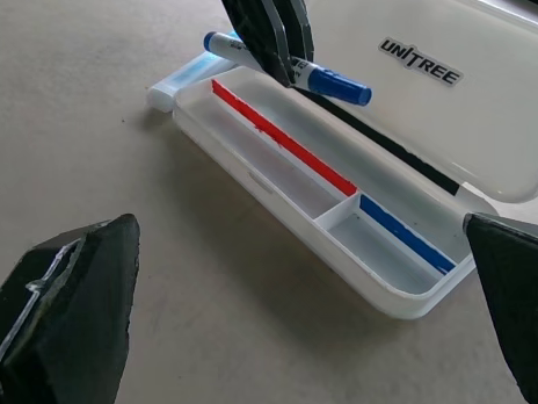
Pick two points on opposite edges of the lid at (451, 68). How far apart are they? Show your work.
Physical span ~ 9.0 cm
Endpoints: (414, 154), (480, 3)
Span in pixels = sqrt((480 - 414)**2 + (154 - 3)**2) = 165 px
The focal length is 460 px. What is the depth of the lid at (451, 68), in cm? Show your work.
Depth = focal length * physical span / span in pixels = 460 * 9.0 / 165 = 25.1 cm
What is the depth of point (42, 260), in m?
0.072
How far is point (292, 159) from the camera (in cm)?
27.5
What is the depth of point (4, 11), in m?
0.397
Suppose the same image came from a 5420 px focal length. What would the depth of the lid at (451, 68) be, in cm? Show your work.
Depth = focal length * physical span / span in pixels = 5420 * 9.0 / 165 = 295.6 cm
